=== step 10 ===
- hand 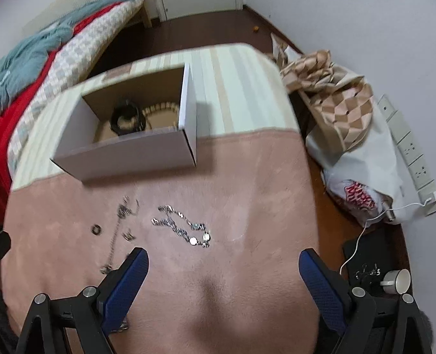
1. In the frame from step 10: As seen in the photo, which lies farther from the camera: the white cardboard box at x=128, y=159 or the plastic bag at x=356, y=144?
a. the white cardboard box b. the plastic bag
b
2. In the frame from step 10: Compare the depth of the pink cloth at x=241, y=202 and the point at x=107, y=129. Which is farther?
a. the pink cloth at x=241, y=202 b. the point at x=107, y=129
b
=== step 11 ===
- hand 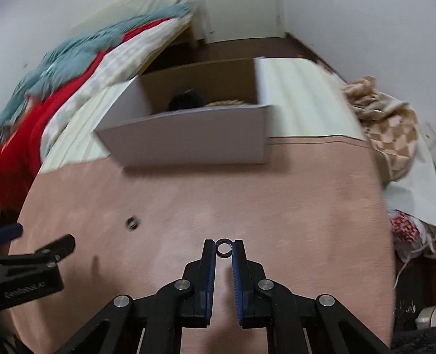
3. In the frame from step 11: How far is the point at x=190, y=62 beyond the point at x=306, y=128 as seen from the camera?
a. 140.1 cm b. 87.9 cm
a
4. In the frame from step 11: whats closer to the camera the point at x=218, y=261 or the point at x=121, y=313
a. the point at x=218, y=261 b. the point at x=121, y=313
b
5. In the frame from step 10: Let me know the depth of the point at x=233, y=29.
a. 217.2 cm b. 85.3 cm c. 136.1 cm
c
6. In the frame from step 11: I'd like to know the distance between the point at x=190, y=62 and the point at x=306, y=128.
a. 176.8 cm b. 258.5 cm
a
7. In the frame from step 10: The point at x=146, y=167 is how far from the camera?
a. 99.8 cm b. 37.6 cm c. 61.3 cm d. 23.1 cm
d
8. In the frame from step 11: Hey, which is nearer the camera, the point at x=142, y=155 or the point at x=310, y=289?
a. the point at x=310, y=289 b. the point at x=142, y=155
a
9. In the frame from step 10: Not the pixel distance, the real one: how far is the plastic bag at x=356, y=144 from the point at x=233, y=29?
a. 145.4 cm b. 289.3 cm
a
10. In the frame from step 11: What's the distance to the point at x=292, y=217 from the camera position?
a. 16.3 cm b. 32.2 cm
a
